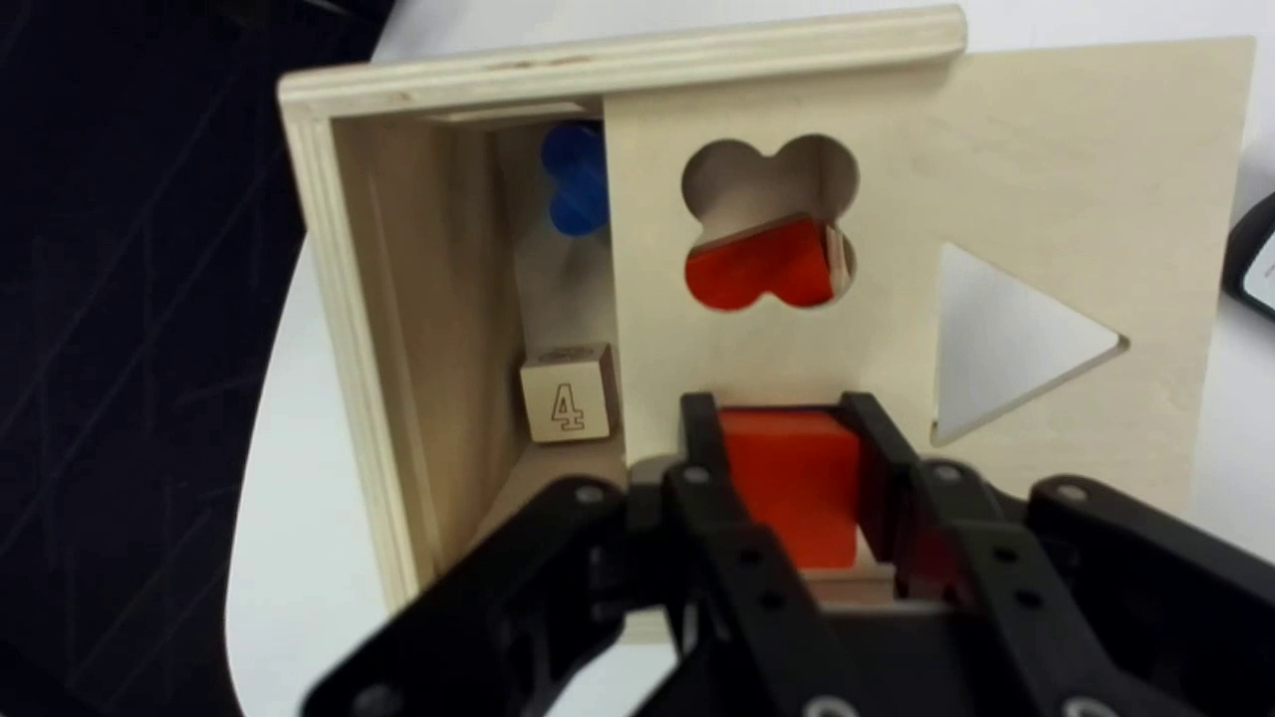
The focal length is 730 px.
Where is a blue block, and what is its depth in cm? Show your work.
Pixel: (578, 181)
Opposite edges: (570, 123), (580, 236)
Apparent size = √((580 − 570)² + (236 − 123)²) = 113 px
Real size ≈ 3.7 cm
Distance from the camera = focal length × real size ÷ apparent size = 730 × 3.7 ÷ 113 = 23.9 cm
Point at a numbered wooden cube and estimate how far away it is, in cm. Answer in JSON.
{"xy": [567, 402], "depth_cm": 27.8}
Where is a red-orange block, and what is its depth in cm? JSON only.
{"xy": [796, 489], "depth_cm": 15.5}
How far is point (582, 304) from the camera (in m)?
0.298
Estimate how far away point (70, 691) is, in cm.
133.2
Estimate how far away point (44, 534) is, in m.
1.241
